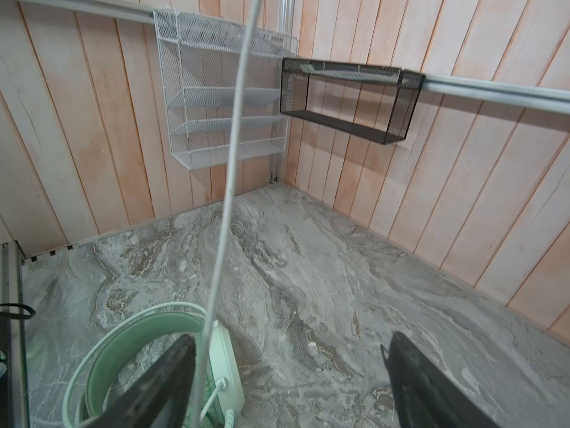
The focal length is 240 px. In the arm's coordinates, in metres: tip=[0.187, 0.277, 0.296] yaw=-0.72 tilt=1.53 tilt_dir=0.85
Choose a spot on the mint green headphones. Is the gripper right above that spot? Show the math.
Mint green headphones: pixel (224, 363)
Going straight down, the gripper lands: below the picture
Error right in the picture ≈ -0.057 m
Error up in the picture ≈ 0.100 m
Picture right, in the arm's axes = (cos(yaw), sin(yaw)) = (cos(-0.72), sin(-0.72)) = (0.752, -0.659)
Picture up, in the arm's axes = (-sin(yaw), cos(yaw)) = (0.659, 0.752)
Move = error right × picture right + error up × picture up = -0.057 × (0.752, -0.659) + 0.100 × (0.659, 0.752) = (0.023, 0.113) m
Target = tip + move = (0.187, 0.277) + (0.023, 0.113) = (0.210, 0.390) m
Distance to move = √(0.023² + 0.113²) = 0.115 m
Lined up (within 0.02 m)? 0.115 ≥ 0.02, so no
